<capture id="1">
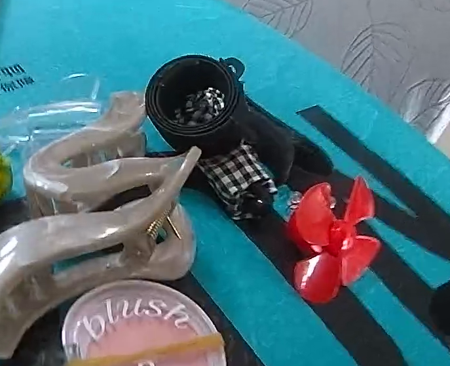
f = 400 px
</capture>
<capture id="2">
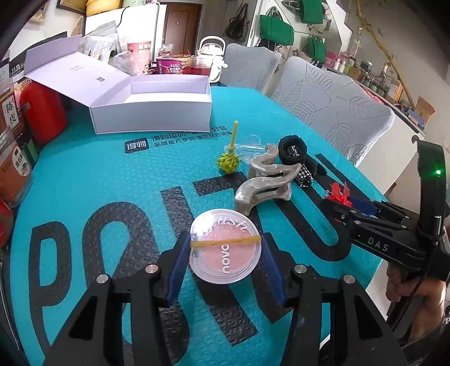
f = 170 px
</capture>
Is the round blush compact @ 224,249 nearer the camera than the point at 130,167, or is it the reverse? the round blush compact @ 224,249
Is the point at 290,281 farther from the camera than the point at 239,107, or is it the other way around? the point at 239,107
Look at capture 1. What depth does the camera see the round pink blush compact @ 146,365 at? 108 millimeters
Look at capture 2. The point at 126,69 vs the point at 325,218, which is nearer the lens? the point at 325,218
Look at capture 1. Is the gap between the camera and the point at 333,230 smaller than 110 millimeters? no
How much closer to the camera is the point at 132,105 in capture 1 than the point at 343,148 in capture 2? 257 millimeters
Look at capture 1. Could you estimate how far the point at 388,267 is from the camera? 184 millimeters
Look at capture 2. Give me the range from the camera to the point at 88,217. 147 millimeters
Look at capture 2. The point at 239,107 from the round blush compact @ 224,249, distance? 378 millimeters
